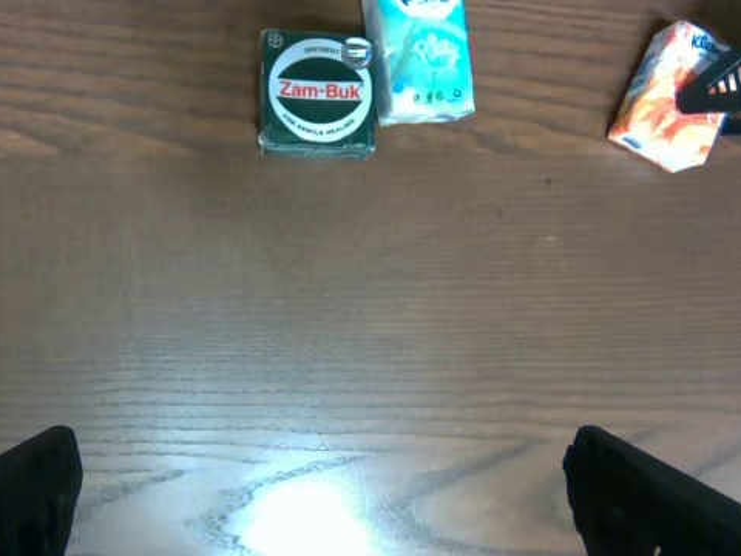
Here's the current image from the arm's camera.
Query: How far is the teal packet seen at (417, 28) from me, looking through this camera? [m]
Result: about 0.266m
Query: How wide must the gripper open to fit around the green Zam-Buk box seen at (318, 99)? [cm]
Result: about 6.0cm
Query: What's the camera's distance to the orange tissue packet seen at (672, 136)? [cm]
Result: about 29.3cm
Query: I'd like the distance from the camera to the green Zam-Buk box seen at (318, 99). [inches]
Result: about 10.6in
